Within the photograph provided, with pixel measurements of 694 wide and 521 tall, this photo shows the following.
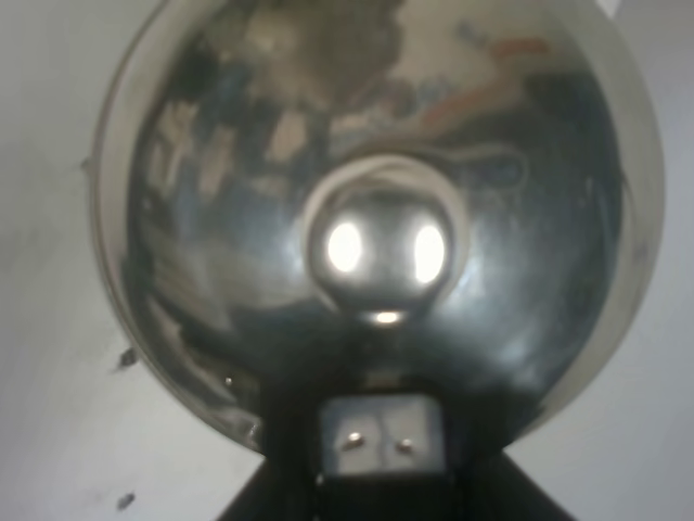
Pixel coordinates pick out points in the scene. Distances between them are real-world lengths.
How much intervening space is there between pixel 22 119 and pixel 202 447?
0.624ft

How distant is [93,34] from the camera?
0.570 ft

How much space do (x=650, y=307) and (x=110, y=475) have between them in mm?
317

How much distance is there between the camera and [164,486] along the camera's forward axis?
311 millimetres

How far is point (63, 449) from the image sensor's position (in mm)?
249

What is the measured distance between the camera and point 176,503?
327 mm

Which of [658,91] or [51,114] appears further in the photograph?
[658,91]

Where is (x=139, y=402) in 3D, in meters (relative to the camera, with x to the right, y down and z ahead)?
(-0.083, 0.055, 0.265)

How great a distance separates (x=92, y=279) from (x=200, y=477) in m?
0.152

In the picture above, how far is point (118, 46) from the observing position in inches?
7.09

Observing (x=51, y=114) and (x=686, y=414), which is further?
(x=686, y=414)

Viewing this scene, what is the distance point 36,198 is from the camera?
18.7 centimetres

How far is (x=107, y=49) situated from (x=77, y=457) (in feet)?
0.522

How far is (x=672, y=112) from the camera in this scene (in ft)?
1.197

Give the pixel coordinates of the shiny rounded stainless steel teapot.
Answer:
(218, 216)

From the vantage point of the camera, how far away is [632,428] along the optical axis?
1.457 feet

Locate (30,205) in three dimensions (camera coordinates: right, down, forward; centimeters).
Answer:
(-8.9, -1.7, 18.7)

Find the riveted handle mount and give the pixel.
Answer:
(381, 439)

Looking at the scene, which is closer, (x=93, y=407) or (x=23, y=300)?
(x=23, y=300)
